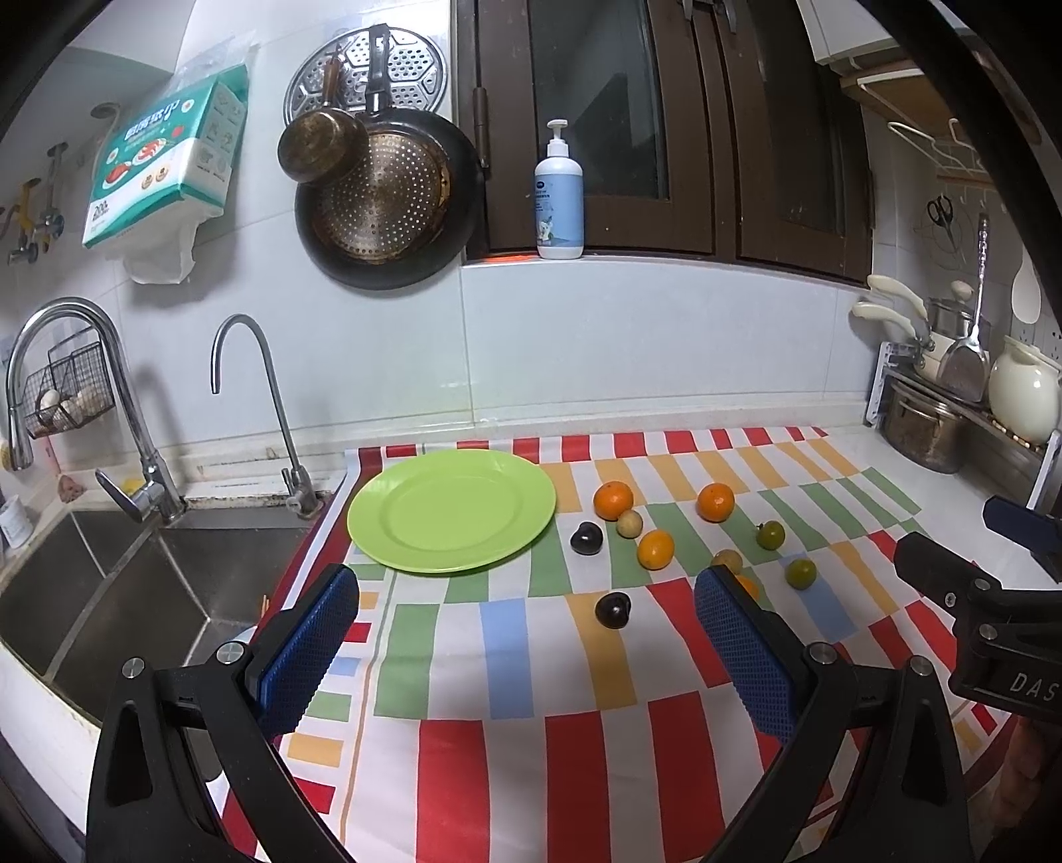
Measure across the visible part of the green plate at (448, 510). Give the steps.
True size ≈ 21.6 cm
Edges: (347, 529), (555, 492)
Size in pixels = sqrt((555 - 347)^2 + (529 - 492)^2) = 211 px
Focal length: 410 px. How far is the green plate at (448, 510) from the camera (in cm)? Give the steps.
Depth = focal length * true size / size in pixels = 410 * 21.6 / 211 = 42.0 cm
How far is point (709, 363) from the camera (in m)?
0.525
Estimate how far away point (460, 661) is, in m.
0.260
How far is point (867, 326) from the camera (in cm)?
50.9
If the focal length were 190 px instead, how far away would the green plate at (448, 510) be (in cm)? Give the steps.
Depth = focal length * true size / size in pixels = 190 * 21.6 / 211 = 19.5 cm
